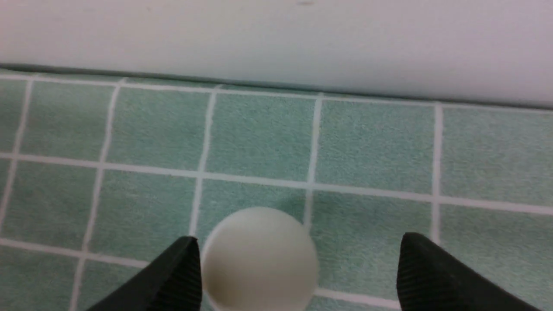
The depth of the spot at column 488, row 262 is 14.5 centimeters.
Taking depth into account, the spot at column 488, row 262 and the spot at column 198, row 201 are 11.9 centimeters apart.
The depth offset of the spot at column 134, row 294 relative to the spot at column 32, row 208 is -10.6 centimeters.
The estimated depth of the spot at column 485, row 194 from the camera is 15.2 centimeters.
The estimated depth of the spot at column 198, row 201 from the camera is 17.4 centimeters.
